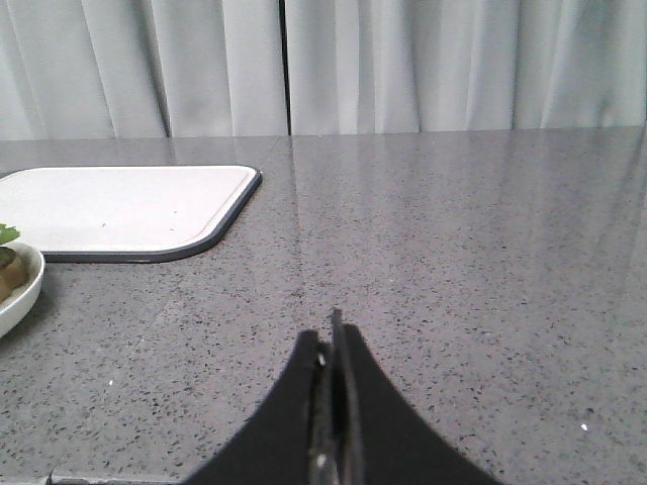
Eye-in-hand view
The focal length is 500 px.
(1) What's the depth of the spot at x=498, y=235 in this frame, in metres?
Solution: 0.401 m
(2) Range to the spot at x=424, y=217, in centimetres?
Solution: 44.3 cm
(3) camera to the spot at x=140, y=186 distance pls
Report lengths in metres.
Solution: 0.536 m
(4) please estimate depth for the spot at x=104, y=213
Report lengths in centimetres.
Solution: 46.3 cm
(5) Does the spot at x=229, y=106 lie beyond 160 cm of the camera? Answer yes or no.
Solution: no
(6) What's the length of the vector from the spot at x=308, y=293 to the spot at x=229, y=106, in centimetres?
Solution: 52.6 cm
